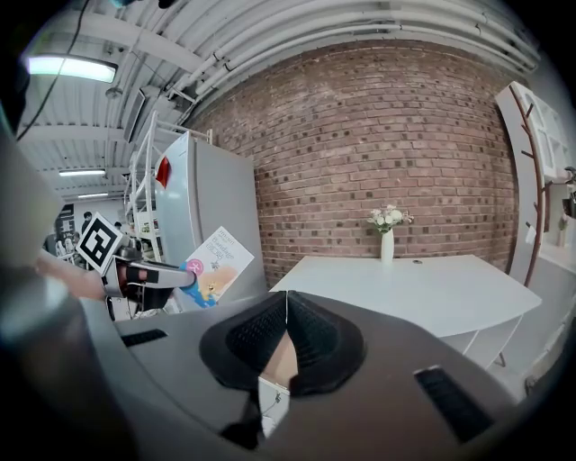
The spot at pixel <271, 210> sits 1.04m from the camera.
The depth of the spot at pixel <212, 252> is 0.23m.
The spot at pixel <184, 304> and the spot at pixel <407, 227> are 1.54m apart.
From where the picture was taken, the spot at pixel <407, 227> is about 0.65m away.
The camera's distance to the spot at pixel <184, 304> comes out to 0.75m.
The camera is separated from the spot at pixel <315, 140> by 0.80m.
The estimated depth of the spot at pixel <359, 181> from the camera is 0.74m.
